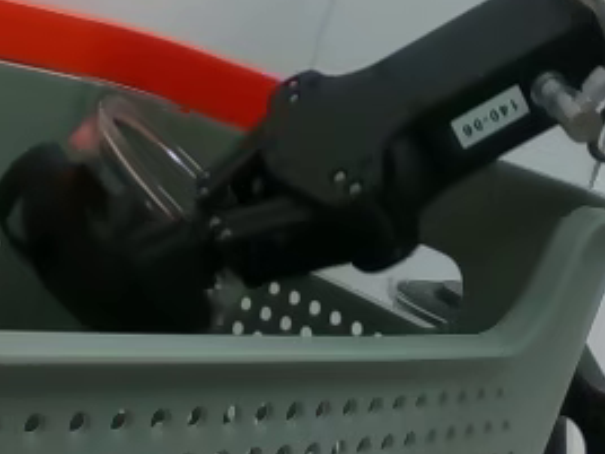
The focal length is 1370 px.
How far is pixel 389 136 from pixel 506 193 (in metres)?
0.08

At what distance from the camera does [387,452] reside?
333mm

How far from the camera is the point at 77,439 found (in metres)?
0.25

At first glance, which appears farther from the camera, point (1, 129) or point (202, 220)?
point (1, 129)

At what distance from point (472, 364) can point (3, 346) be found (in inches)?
5.73

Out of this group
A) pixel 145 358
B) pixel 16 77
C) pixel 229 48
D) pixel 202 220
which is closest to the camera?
pixel 145 358

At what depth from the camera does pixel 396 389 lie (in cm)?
32.3

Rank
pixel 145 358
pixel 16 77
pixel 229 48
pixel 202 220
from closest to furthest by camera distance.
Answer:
1. pixel 145 358
2. pixel 202 220
3. pixel 16 77
4. pixel 229 48

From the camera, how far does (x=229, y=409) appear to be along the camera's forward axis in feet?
0.92

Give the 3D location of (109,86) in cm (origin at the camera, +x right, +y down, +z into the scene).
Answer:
(-7.6, -5.5, 53.8)

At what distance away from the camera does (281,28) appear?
0.66 meters

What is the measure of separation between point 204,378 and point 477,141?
0.15 m

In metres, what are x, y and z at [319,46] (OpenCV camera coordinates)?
(0.009, -0.091, 0.688)

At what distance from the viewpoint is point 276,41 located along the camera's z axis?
661 millimetres

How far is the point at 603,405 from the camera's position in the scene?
0.56 meters

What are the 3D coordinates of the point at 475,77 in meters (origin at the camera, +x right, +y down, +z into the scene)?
(0.048, -0.041, 0.384)

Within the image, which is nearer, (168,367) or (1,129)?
(168,367)

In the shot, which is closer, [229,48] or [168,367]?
[168,367]

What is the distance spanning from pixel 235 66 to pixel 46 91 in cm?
7.4

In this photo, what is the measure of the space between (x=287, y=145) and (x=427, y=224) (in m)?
0.09

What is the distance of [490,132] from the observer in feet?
1.29

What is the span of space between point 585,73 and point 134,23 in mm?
247

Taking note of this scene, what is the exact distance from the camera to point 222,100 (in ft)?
1.72
